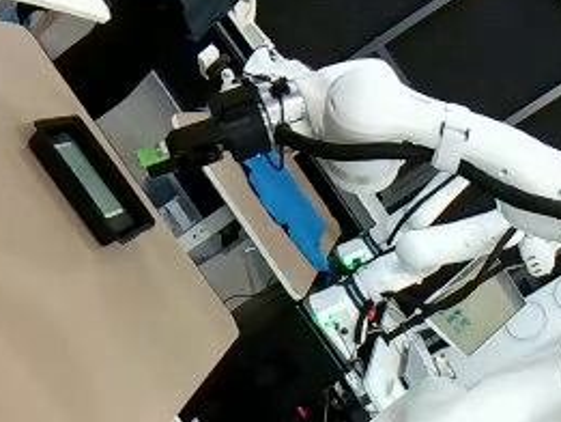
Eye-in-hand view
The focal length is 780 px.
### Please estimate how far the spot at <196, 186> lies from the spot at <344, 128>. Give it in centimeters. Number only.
144.2

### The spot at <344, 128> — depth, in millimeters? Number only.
947

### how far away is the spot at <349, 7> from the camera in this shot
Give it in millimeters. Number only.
4749

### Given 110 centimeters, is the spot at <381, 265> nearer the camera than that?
No.

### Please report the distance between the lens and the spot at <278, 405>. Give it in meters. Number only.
2.138

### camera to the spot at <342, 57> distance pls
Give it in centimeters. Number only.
480.7

